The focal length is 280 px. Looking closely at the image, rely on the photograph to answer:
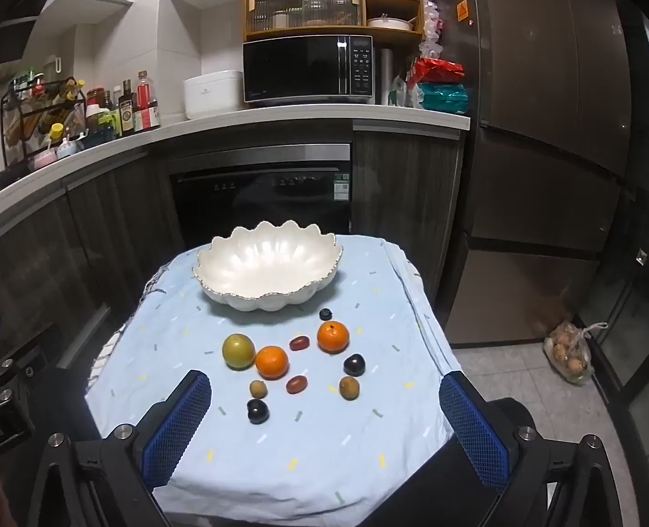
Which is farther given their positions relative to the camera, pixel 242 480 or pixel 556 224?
pixel 556 224

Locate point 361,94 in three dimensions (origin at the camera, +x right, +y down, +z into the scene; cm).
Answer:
(12.1, -57.6, 82.2)

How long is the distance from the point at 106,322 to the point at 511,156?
1.179 metres

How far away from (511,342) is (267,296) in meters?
1.064

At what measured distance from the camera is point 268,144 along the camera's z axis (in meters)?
0.748

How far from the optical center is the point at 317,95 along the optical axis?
831mm

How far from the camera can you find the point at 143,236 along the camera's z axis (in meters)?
0.746

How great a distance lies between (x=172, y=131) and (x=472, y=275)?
1.020 meters

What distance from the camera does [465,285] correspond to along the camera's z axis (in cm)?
81.3

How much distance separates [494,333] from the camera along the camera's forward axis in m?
0.918

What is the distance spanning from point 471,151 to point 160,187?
3.191ft

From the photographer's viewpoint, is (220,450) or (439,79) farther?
(439,79)

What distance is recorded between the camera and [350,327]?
1.421 ft

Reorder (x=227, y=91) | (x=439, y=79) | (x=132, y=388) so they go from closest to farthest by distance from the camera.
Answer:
(x=132, y=388)
(x=439, y=79)
(x=227, y=91)

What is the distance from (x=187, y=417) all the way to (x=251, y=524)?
0.843 feet

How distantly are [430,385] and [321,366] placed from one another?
0.151 meters

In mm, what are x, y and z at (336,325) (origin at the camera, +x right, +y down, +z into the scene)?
(17, 88, 390)

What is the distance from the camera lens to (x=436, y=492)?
200 millimetres

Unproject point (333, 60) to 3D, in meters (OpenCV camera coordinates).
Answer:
(0.030, -0.685, 0.758)

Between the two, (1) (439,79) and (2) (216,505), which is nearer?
(2) (216,505)

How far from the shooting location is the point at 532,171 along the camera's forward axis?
0.612 m

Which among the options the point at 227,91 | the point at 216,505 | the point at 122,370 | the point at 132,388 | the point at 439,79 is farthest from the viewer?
the point at 227,91

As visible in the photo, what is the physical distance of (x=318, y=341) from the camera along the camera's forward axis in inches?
15.53
